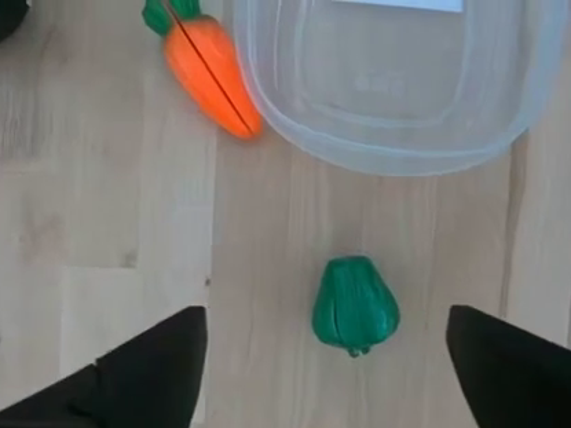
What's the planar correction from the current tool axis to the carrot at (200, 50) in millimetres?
left 60; up 76
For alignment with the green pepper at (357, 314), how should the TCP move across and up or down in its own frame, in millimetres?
right 27; down 64
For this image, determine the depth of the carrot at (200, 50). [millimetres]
240
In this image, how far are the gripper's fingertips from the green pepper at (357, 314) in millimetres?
146
